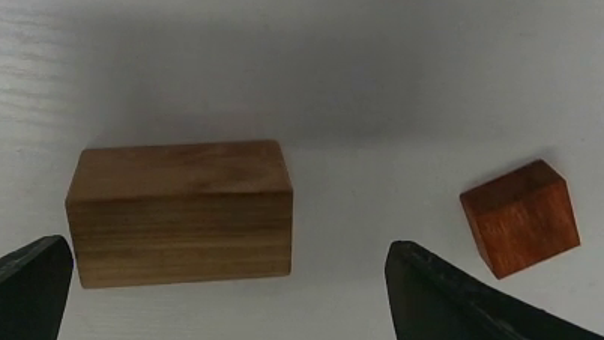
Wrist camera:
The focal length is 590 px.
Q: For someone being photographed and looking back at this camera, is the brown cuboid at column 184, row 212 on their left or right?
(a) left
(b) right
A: b
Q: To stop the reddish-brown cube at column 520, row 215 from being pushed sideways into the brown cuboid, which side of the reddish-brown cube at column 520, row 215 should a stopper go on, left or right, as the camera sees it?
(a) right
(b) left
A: b
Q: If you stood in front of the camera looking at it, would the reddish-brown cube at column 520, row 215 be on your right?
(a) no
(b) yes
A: a
